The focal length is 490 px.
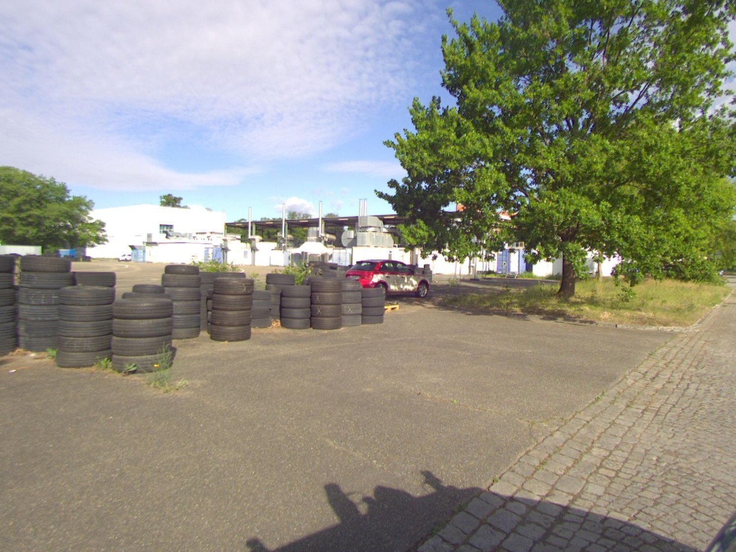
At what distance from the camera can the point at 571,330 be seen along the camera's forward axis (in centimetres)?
1076

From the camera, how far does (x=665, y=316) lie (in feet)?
41.7

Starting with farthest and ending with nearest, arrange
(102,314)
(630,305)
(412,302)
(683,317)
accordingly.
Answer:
(412,302) → (630,305) → (683,317) → (102,314)

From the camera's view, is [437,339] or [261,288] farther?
[261,288]

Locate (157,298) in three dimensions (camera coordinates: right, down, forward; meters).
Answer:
(-2.63, 0.27, 6.06)

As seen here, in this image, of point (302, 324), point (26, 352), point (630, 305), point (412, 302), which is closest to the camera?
point (26, 352)

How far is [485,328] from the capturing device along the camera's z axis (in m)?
10.5

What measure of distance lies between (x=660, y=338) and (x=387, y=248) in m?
52.5

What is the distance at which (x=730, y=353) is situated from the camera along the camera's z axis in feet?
28.4

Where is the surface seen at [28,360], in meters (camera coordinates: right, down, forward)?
(-4.27, 1.02, 6.11)

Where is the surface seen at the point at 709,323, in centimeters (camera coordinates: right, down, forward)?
(952, 127, 1370)

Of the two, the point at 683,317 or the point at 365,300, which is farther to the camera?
the point at 683,317

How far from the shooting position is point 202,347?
739 cm

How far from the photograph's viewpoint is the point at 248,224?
78.1 metres

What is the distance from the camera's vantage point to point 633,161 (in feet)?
39.5

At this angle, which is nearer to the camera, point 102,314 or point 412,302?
point 102,314

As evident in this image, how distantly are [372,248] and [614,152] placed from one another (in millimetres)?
48123

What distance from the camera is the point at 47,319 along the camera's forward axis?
677 centimetres

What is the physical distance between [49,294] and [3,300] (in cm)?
51

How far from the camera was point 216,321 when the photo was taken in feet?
26.8

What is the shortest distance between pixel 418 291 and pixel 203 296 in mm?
11270

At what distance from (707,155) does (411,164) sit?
755 cm

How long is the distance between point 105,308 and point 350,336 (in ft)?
14.0
